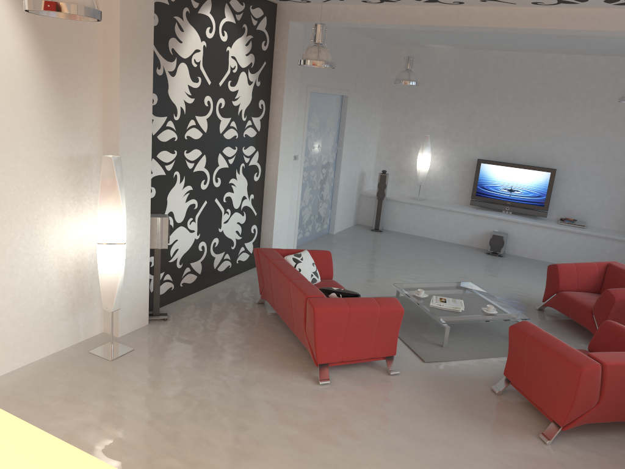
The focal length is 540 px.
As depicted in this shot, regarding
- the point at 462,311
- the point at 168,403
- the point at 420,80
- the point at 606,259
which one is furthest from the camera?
the point at 420,80

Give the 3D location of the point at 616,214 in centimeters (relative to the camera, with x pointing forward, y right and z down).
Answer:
(936, 525, -35)

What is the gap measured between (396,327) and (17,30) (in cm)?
389

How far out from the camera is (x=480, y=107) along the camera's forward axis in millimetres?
10056

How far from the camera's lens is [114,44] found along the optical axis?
4.58 meters

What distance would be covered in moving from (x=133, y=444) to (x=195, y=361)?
1.24 m

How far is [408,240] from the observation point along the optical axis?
9.97 m

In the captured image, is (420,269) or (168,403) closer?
(168,403)

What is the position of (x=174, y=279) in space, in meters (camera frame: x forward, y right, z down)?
(6.12, -1.56, 0.51)

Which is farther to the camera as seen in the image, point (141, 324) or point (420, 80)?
point (420, 80)

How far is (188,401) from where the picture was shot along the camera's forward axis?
427cm

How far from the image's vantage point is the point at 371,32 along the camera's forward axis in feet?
28.8

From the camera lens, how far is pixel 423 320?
6.32 meters

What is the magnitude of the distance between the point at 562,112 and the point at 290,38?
530 centimetres

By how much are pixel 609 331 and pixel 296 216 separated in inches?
188

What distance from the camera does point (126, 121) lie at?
4.78m

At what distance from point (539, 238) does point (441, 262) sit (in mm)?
2003

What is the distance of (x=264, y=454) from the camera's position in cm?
374

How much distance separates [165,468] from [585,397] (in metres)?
3.06

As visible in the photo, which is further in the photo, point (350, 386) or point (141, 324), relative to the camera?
point (141, 324)

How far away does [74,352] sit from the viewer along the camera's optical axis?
4865 millimetres

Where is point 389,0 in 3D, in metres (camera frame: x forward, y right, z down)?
(5.92, 0.84, -2.56)

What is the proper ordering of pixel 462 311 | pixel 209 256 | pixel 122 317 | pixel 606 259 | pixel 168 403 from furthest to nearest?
pixel 606 259 → pixel 209 256 → pixel 462 311 → pixel 122 317 → pixel 168 403
